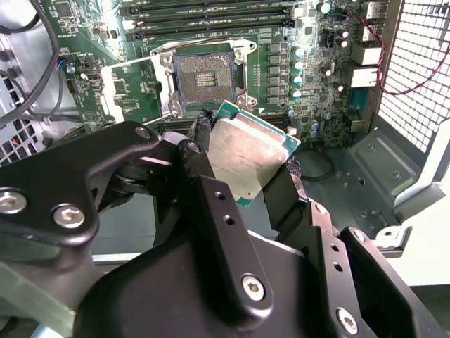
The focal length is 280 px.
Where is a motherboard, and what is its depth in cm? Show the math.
Position in the image: (152, 63)
Edge pixels: (66, 73), (375, 73)
Size in pixels = 375 - 66 = 309 px
True size ≈ 29.8 cm
Distance = focal length * true size / size in pixels = 280 * 29.8 / 309 = 27.0 cm
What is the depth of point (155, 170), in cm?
10.8
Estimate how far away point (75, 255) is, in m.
0.062
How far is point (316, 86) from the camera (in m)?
0.287
